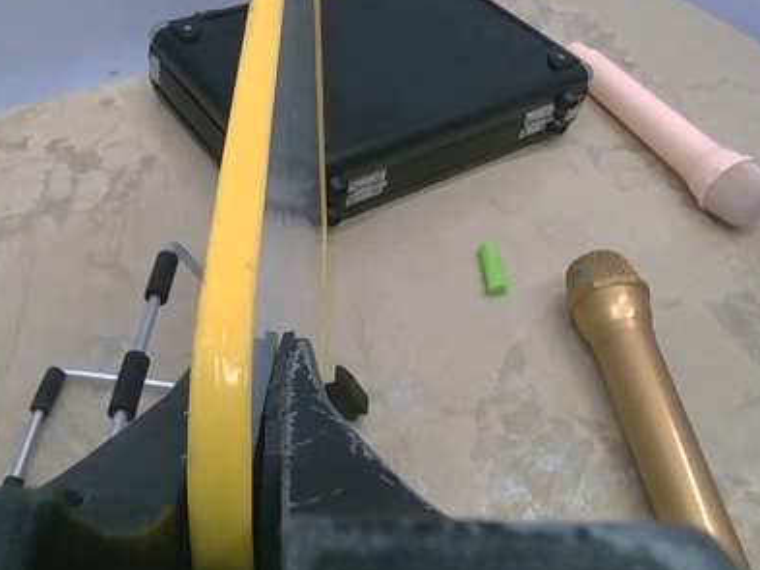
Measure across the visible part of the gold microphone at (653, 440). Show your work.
Real size ≈ 3.3 cm
Edges: (631, 449), (691, 426)
Size in pixels = √((691 - 631)² + (449 - 426)²) = 64 px
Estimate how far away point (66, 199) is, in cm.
51.8
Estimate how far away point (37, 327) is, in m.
0.44
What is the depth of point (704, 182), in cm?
56.1
